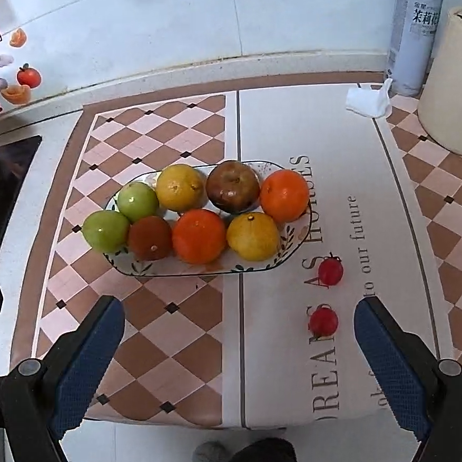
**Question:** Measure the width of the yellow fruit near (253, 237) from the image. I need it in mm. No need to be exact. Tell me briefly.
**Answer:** The estimated width of the yellow fruit near (253, 237) is 57 millimeters.

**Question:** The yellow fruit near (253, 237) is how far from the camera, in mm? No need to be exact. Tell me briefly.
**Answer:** In camera coordinates, the yellow fruit near (253, 237) has a depth of 345 millimeters.

